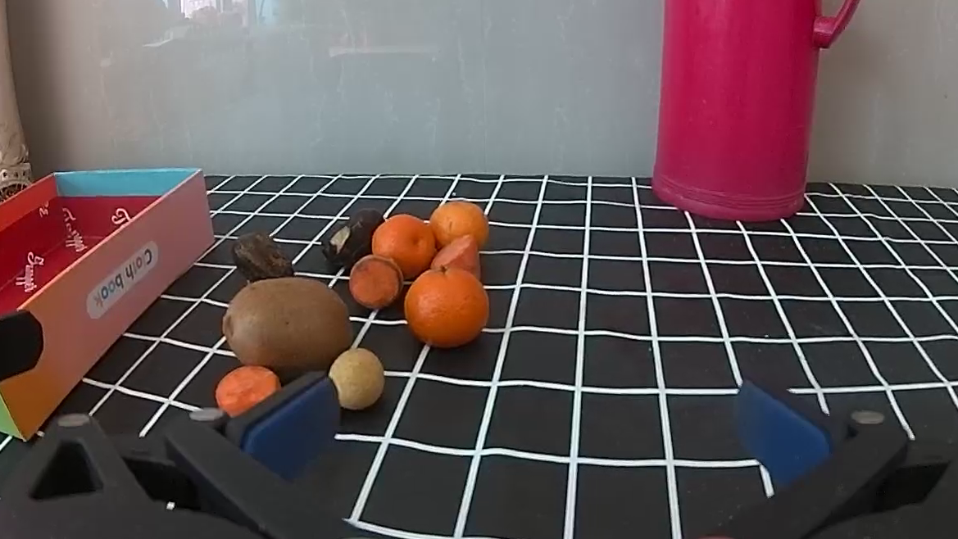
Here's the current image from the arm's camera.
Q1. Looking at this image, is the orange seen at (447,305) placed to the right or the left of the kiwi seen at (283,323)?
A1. right

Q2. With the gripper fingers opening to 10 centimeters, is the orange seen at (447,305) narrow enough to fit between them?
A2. yes

